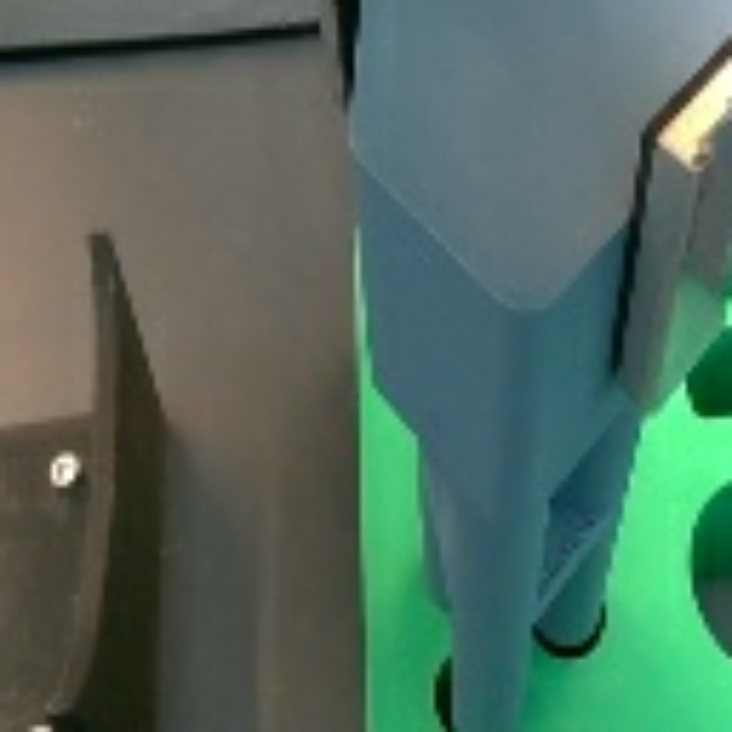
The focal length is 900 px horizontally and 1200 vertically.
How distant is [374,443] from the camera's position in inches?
10.87

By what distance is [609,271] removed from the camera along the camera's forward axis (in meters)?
0.119

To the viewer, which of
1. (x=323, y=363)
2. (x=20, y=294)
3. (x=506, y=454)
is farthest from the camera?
(x=20, y=294)

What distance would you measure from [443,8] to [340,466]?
0.693 feet

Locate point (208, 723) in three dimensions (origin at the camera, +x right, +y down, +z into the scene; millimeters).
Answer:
(-49, 85, 291)

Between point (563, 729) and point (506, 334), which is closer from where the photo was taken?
point (506, 334)

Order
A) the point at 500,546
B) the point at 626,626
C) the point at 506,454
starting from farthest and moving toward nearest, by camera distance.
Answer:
the point at 626,626 > the point at 500,546 > the point at 506,454

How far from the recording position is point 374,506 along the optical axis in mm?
266

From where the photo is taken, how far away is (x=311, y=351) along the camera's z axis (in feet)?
1.176

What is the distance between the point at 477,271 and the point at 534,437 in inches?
1.03

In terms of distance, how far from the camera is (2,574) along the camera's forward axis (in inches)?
12.36

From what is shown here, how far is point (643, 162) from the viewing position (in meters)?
0.113

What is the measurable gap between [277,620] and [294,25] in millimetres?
237

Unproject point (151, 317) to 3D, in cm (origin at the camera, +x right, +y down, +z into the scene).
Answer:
(-8.5, -1.5, 37.2)

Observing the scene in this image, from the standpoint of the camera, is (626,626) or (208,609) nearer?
(626,626)

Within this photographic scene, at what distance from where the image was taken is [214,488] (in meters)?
0.332

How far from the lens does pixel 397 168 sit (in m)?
0.122

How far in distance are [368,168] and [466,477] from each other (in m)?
0.045

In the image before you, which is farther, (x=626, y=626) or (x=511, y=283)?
(x=626, y=626)

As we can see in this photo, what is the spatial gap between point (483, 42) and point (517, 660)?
0.346ft

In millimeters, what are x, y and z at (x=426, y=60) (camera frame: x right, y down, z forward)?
(9, -34, 130)

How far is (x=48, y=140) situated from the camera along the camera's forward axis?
425 mm
